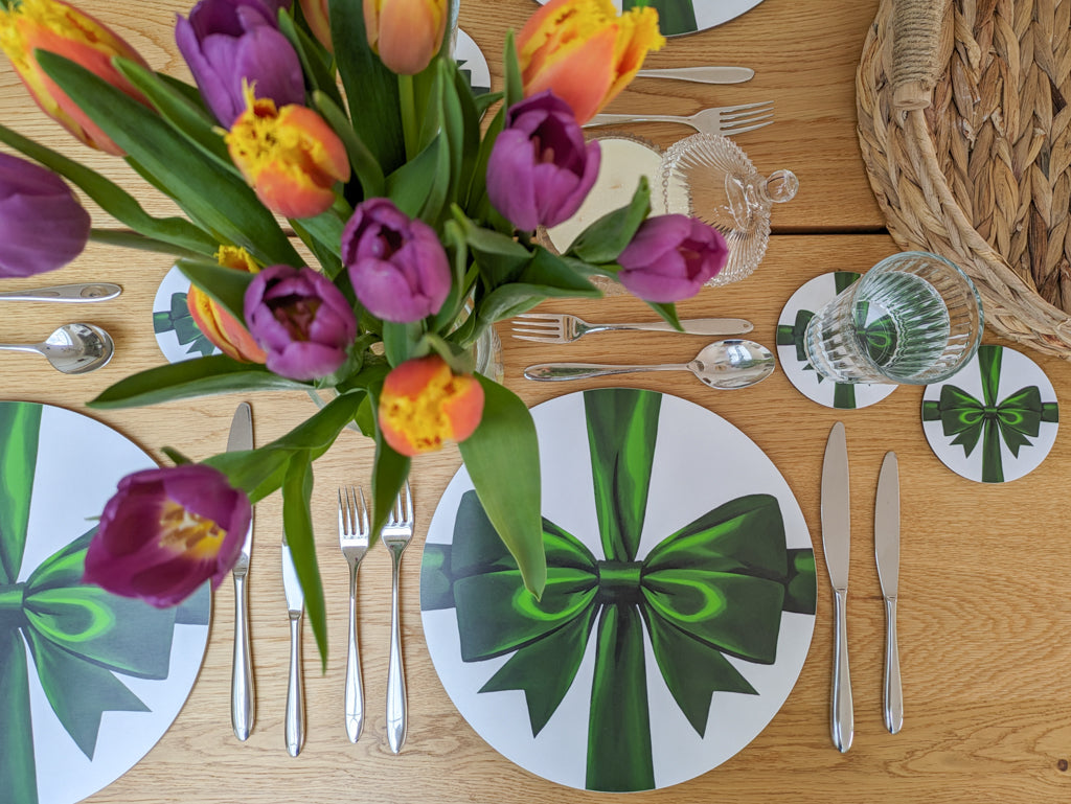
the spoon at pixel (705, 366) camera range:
619 millimetres
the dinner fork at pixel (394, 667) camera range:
591 millimetres
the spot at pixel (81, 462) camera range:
602 millimetres
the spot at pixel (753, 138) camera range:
649 millimetres
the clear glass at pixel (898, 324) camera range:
650 millimetres
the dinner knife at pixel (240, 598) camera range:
592 millimetres
